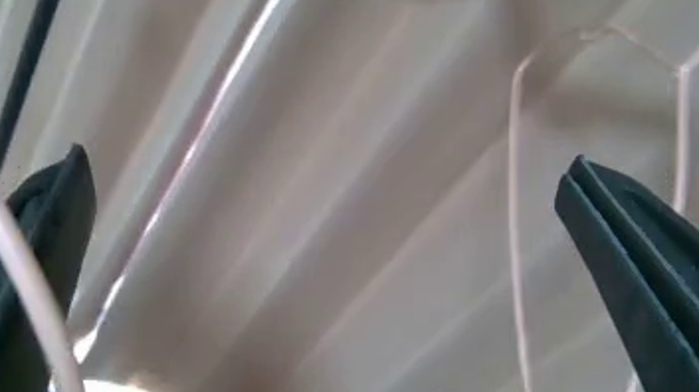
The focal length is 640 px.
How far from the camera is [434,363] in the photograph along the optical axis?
819 millimetres

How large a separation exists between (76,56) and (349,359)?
1.854 ft

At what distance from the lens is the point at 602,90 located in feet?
1.960

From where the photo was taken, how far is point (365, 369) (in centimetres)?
87.8

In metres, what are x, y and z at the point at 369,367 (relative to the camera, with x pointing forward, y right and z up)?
(0.874, 0.025, -0.233)

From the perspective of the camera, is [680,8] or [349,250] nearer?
[680,8]

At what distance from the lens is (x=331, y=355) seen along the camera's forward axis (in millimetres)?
897

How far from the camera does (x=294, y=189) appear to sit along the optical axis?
792 millimetres

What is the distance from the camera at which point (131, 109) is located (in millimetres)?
841

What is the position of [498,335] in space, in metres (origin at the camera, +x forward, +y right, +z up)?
(0.760, 0.170, -0.162)

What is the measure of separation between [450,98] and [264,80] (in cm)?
21.7

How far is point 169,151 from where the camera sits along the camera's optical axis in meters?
0.850

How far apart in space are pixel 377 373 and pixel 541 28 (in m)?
0.497

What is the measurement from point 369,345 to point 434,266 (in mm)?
171

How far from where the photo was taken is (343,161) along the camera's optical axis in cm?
74.7

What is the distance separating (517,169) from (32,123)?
2.436 feet

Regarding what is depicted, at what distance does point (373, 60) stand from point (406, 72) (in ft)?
0.125

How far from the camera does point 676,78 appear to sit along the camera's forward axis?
574 millimetres

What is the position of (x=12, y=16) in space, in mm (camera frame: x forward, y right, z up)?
(899, -495, 265)

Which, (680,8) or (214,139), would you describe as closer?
(680,8)

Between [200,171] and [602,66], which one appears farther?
[200,171]
